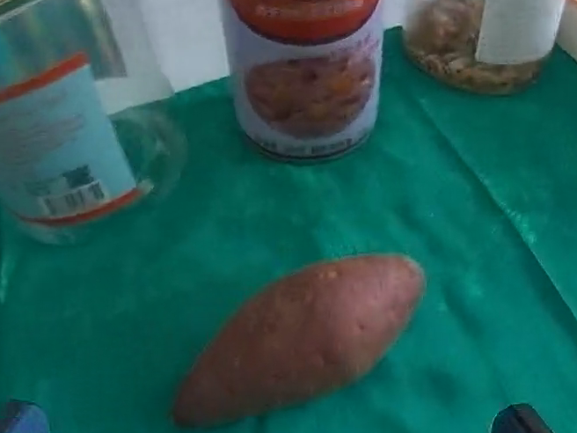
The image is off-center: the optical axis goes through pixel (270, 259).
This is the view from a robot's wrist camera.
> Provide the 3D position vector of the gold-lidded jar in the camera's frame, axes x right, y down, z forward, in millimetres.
-72, -59, 146
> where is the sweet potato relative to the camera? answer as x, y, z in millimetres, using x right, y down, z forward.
9, 25, 151
